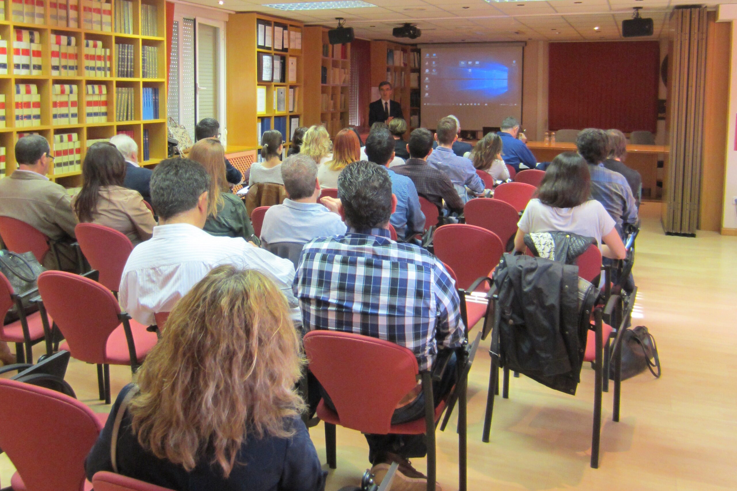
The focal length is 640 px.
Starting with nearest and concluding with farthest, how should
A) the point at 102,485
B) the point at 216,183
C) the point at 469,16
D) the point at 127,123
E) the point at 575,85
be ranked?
the point at 102,485 < the point at 216,183 < the point at 127,123 < the point at 469,16 < the point at 575,85

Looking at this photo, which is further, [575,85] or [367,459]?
[575,85]

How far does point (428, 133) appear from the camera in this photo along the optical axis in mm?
4758

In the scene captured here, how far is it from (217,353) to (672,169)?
25.0ft

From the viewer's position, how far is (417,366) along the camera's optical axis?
1.97 m

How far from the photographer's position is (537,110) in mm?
13406

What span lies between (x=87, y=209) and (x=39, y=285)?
119 centimetres

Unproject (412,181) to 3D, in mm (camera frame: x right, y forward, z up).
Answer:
(315, 4562, 455)

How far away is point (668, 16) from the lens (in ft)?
28.5

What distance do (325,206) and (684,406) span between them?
2098 millimetres

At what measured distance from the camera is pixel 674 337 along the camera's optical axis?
14.0 feet

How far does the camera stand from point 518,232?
3496mm

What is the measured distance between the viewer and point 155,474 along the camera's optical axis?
1230mm

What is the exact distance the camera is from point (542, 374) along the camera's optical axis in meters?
2.66

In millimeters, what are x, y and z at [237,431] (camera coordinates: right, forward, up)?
(-241, 1182, -342)

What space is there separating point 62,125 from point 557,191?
4.32 metres

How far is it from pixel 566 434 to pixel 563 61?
451 inches

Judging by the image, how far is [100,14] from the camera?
5.88 meters

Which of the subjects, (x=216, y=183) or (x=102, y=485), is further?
(x=216, y=183)

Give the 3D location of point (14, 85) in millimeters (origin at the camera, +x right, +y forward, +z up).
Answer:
(-2789, 5074, 1262)

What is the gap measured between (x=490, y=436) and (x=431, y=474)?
0.84 m

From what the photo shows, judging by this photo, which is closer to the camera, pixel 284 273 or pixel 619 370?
pixel 284 273

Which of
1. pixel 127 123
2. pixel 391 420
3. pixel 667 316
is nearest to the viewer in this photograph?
pixel 391 420
